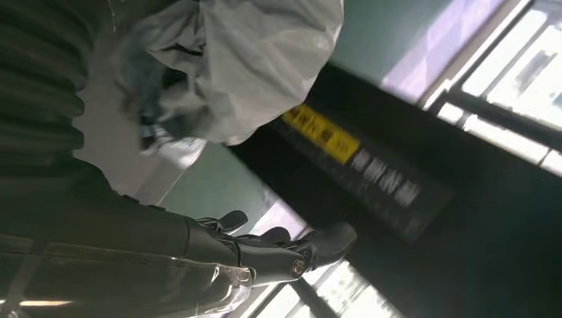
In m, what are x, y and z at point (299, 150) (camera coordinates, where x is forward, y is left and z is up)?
(0.324, -0.023, 0.014)

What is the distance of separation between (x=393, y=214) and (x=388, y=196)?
0.061 feet

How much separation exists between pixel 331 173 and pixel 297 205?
49 mm

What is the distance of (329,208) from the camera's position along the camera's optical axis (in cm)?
29.1

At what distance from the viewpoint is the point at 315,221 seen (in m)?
0.291

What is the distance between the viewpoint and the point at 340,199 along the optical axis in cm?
29.0

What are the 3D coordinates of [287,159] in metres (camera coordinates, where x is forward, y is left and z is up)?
(0.325, -0.008, 0.003)

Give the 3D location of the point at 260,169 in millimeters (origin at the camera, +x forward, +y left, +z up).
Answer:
(330, 22, -8)

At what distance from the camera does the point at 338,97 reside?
33.7cm

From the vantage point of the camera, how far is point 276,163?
1.075ft

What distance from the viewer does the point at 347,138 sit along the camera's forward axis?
314 mm

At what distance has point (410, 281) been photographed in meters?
0.245

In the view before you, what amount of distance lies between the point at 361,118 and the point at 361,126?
0.033ft

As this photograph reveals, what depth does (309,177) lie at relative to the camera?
1.016 feet

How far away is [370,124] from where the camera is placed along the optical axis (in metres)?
0.312

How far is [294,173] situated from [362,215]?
84 millimetres
